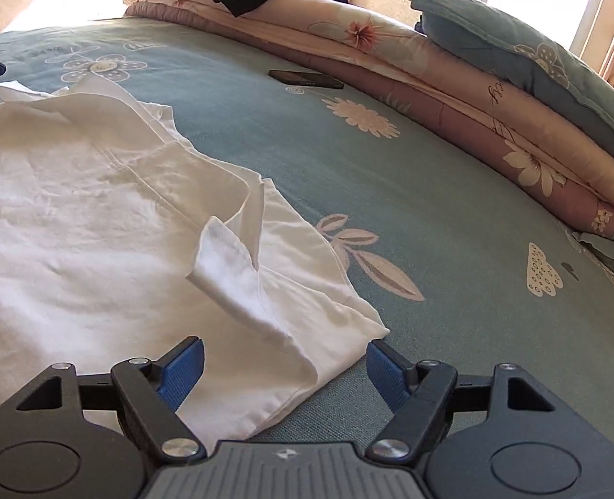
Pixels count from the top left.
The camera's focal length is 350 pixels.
- viewer distance to the spot at (93, 313) (cm): 17
- nearer of the spot at (329, 38) and the spot at (517, 39): spot at (517, 39)
- the spot at (329, 38) distance from the spot at (93, 313) (cm): 82
- real distance the spot at (466, 16) to the spot at (321, 103) (cm): 36
- more remote of the spot at (431, 321) and the spot at (321, 103): spot at (321, 103)
